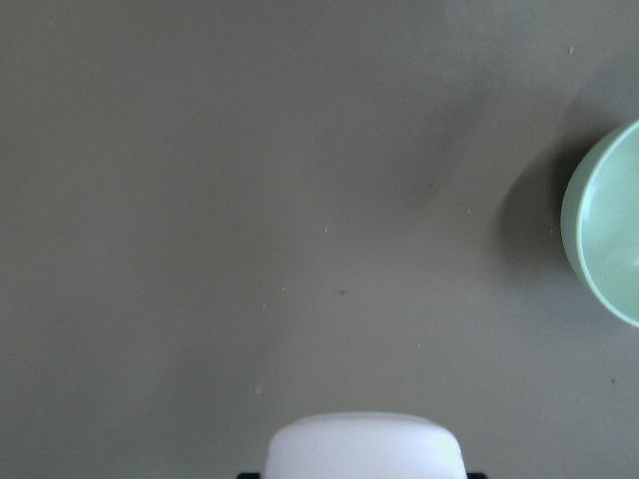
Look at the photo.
(1) For this image, determine the depth of pixel column 166, row 178. In millimetres, please.
Solution: Looks like 301 mm.
(2) Which is closer to where the photo was taken from, pixel column 88, row 30 or pixel column 562, row 445?
Solution: Closer: pixel column 88, row 30
(3) Let me know the depth of pixel column 175, row 341. In millimetres, please.
Solution: It's about 322 mm away.
(4) How far off is pixel column 324, row 224 from whoever took this picture? In millimetres, please.
Solution: Roughly 310 mm.
